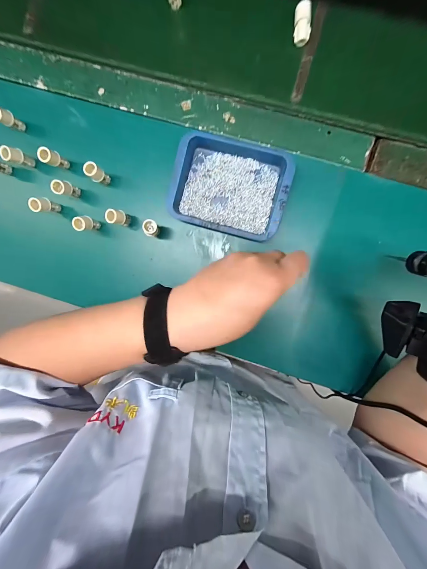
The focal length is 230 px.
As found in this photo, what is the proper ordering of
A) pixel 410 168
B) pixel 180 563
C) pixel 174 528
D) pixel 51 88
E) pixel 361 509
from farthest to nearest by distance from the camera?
pixel 51 88, pixel 410 168, pixel 361 509, pixel 174 528, pixel 180 563

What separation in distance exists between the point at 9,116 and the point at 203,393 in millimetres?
454

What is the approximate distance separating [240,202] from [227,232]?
0.048 metres

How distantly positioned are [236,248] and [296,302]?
0.434 ft

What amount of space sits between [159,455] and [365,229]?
363 mm

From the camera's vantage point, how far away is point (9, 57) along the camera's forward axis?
34.6cm

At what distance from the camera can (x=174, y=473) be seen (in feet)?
0.535

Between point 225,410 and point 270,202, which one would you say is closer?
point 225,410

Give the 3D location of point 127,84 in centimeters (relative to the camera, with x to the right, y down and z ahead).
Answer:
(-12.4, -29.0, 33.7)

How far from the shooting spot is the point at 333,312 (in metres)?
0.355

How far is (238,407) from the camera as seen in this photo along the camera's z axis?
0.722 feet

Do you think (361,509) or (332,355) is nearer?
(361,509)

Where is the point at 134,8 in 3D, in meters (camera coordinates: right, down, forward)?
(-0.128, -0.446, 0.376)

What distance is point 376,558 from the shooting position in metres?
0.165

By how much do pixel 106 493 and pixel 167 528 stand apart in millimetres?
44

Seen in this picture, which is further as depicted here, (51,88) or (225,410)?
(51,88)

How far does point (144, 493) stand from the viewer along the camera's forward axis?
0.148 meters

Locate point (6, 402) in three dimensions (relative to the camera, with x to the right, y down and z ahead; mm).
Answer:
(-165, 94, 185)

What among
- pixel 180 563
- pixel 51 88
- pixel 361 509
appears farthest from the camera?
pixel 51 88

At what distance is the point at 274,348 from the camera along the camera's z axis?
0.382 metres

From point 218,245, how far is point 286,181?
12.5 centimetres

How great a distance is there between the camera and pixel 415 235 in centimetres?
30.6

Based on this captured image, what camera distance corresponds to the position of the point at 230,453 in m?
0.187
